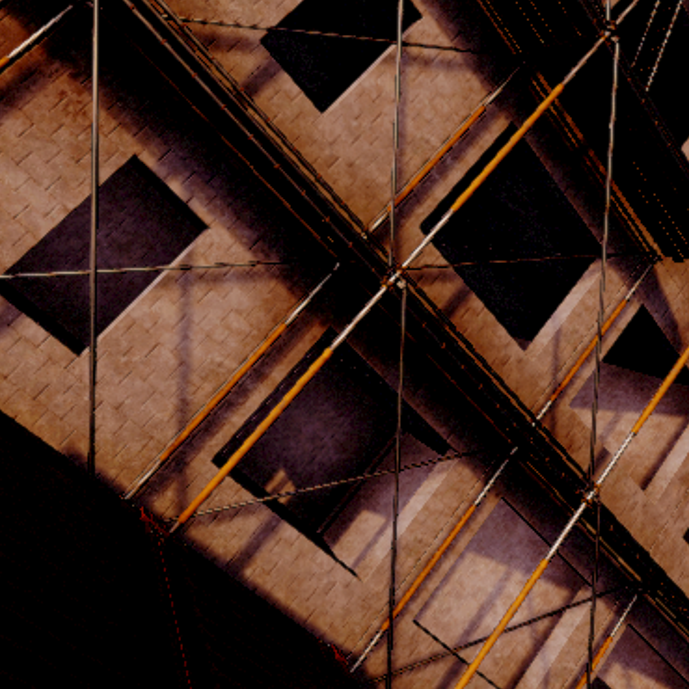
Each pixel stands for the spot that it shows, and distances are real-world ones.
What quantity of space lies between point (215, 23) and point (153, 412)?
449 centimetres

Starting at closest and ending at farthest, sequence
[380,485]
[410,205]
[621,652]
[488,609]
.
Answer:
[410,205]
[488,609]
[621,652]
[380,485]

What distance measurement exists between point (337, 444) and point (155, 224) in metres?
7.79

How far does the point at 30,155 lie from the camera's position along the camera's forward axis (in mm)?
6072

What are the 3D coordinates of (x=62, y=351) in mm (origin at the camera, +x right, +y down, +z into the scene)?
(-3048, 32, 6612)

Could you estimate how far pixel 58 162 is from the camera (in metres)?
6.19

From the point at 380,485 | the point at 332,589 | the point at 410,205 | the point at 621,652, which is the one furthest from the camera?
the point at 380,485

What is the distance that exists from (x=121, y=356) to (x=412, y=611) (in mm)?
5561

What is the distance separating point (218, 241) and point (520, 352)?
485 centimetres

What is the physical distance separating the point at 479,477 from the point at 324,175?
16.5ft

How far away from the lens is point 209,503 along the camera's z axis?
25.0 ft

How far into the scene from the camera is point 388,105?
24.5 feet

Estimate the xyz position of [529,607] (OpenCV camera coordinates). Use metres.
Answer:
(3.48, 4.82, 11.85)

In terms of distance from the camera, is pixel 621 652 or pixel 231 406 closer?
pixel 231 406

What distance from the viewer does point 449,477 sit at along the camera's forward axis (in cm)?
900

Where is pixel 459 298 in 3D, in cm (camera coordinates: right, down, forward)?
(164, -68, 848)

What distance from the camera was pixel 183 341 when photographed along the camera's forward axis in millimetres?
7093

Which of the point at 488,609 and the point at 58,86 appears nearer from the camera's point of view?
the point at 58,86

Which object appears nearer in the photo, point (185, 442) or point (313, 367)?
point (313, 367)

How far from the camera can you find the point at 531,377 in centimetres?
927

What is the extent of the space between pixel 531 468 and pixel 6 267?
7502mm

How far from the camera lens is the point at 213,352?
7.26 m

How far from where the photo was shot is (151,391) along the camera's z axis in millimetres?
7075
